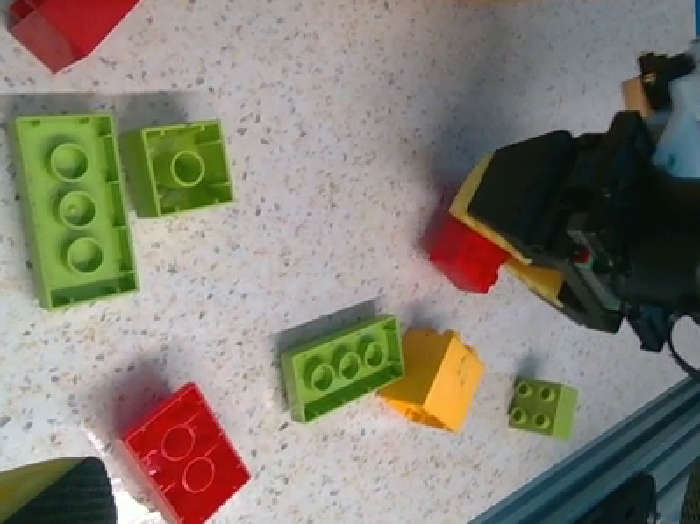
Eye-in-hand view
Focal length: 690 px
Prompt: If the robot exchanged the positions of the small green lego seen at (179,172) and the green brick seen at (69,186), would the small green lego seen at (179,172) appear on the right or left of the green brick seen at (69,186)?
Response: left

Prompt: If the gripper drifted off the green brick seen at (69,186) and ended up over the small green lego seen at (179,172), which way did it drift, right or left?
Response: right

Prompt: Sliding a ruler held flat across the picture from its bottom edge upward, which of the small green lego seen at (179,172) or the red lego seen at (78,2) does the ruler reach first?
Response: the small green lego

